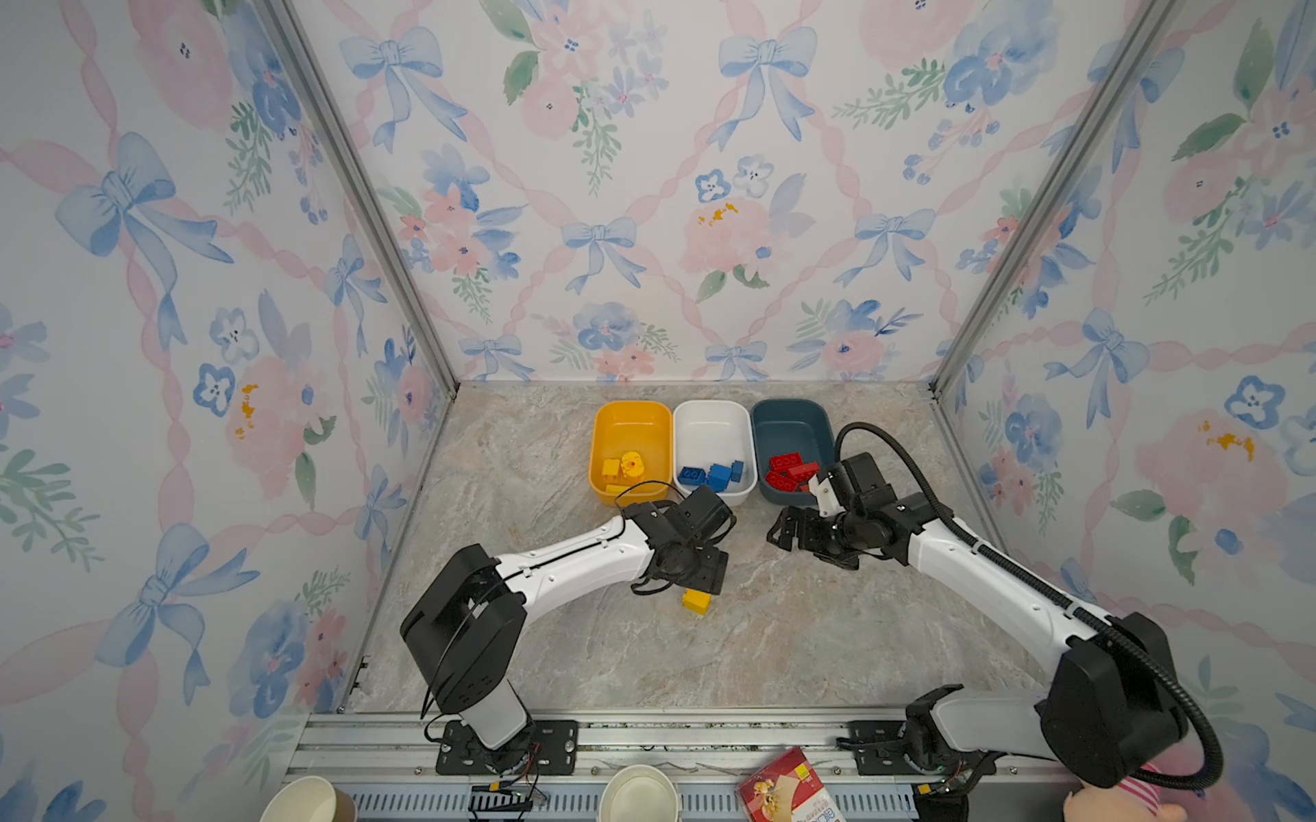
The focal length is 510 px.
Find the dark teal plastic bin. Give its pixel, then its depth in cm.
(802, 427), 113.4 cm
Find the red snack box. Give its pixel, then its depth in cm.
(788, 786), 69.5 cm
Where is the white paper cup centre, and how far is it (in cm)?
(645, 792), 72.7 cm
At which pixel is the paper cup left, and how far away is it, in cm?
(306, 796), 64.7 cm
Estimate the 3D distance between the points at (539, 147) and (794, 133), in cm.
42.5
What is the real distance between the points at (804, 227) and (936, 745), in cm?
85.7
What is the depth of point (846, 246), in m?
0.998
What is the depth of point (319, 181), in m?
0.806
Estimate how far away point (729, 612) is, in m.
0.889
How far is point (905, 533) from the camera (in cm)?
58.4
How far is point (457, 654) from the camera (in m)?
0.444
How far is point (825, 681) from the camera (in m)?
0.820
